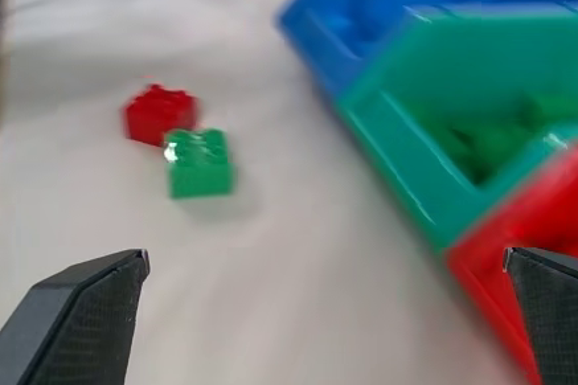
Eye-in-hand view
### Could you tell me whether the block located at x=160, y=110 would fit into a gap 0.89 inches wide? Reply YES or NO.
NO

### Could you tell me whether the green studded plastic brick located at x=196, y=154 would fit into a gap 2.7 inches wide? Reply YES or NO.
YES

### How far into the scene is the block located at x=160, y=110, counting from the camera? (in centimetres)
approximately 28.1 centimetres

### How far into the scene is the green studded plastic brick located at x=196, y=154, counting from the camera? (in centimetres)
approximately 25.7 centimetres

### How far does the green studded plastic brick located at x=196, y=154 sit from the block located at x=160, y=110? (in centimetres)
approximately 4.4 centimetres

